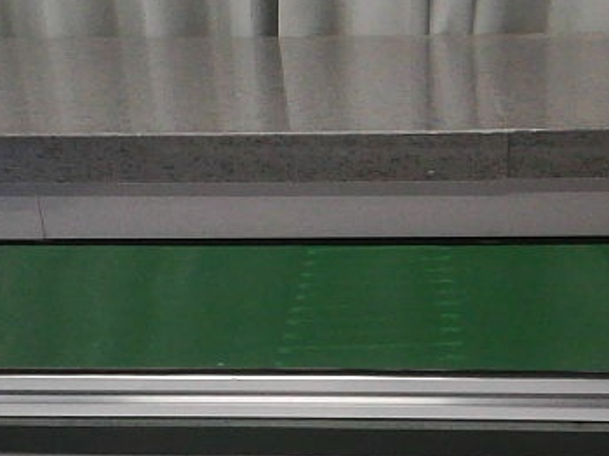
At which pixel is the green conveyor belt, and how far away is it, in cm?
(555, 307), 40.5 cm
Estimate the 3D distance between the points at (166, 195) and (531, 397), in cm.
42.3
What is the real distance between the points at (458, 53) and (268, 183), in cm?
63.6
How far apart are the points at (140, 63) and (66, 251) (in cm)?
89.9
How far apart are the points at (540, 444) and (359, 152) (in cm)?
31.2
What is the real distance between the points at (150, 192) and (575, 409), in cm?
44.3
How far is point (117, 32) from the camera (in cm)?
132.8
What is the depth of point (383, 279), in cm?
44.7
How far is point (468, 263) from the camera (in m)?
0.461
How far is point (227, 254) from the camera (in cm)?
47.9
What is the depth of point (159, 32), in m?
1.244
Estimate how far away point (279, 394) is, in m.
0.367
